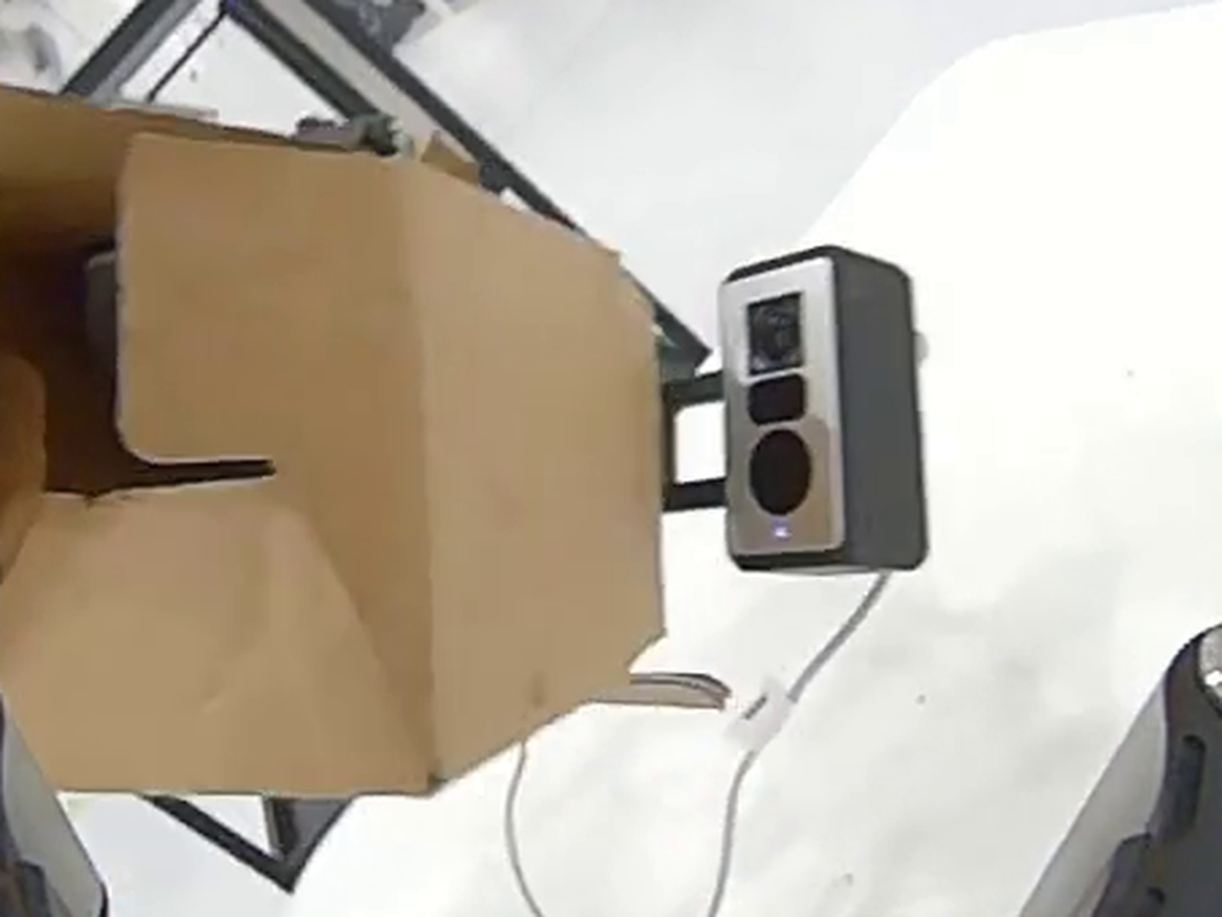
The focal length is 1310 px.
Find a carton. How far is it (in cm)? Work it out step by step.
Position in the image: (287, 461)
Edges: (124, 790), (150, 112)
Apparent size = √((150 − 124)² + (790 − 112)²) = 678 px
Real size ≈ 8.7 cm
Distance from the camera = focal length × real size ÷ apparent size = 1310 × 8.7 ÷ 678 = 16.8 cm
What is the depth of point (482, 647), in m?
0.174
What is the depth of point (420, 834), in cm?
60.8
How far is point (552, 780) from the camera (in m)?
0.554
